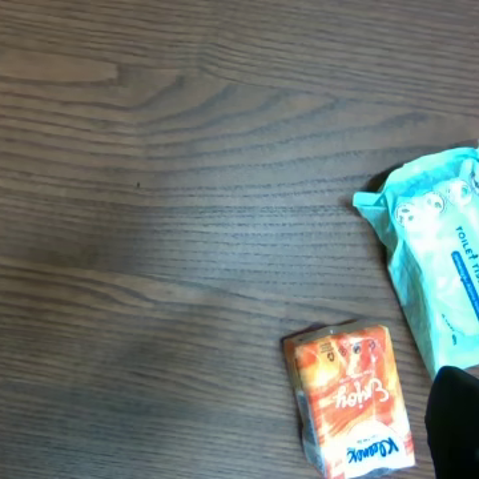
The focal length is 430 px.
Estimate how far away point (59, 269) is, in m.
0.25
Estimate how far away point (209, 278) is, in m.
0.25
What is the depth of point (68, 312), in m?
0.25
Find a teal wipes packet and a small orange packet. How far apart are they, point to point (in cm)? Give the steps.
Teal wipes packet: at (473, 293), depth ≈ 22.7 cm
Small orange packet: at (339, 357), depth ≈ 22.8 cm
Difference in the image plane ≈ 7.8 cm
Depth difference = 22.8 - 22.7 = 0.1 cm
Total distance = √(difference in the image plane² + depth difference²) = √(7.8² + 0.1²) = 7.8 cm
